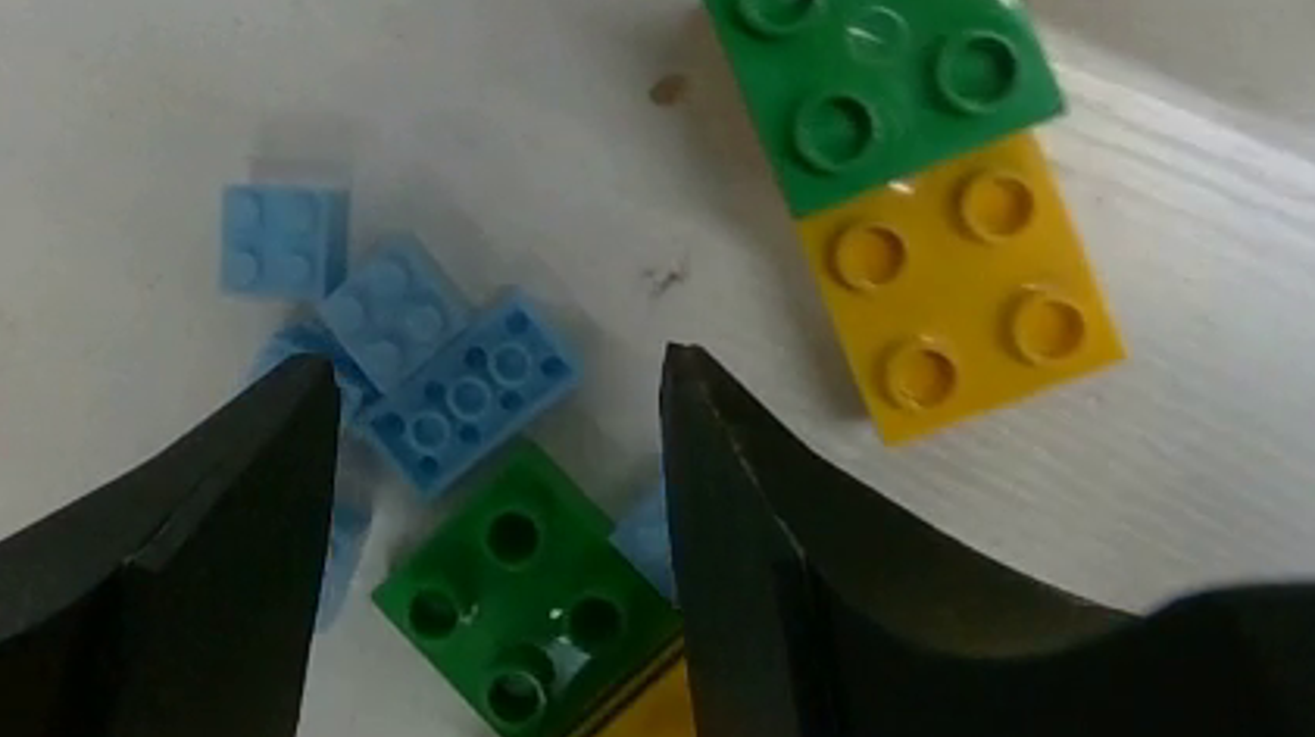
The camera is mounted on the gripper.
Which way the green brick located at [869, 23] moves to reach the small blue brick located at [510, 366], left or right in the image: left.
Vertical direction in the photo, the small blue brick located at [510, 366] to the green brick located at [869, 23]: up.
